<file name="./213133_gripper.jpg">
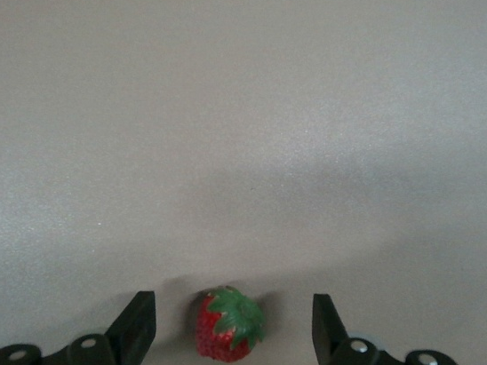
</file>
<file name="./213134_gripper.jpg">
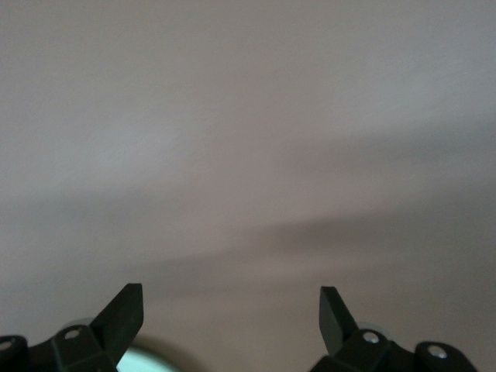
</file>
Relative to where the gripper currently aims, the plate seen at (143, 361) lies 9.6 cm left and 12.0 cm down.
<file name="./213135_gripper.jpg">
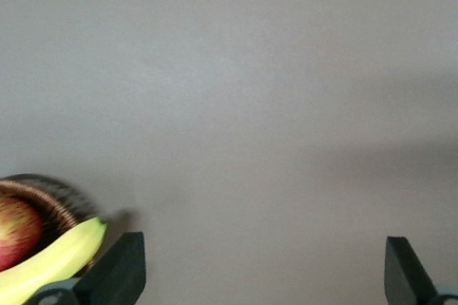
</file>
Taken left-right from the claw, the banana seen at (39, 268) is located 23.3 cm left.
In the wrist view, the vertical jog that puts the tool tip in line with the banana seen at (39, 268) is 11.6 cm down.
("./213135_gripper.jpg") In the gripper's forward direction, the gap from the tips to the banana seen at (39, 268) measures 21.8 cm.
